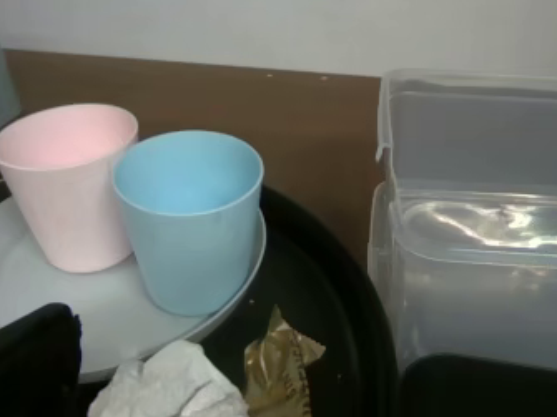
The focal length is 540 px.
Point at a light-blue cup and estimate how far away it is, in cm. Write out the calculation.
Pixel: (190, 173)
Endpoints: (188, 132), (188, 314)
Apparent span = 314 - 132 = 182 px
True span ≈ 10.5 cm
Distance from the camera = focal length * true span / apparent span = 540 * 10.5 / 182 = 31.2 cm
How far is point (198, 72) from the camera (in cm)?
63.5
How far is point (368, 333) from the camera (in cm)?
29.1
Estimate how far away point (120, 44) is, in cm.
65.6
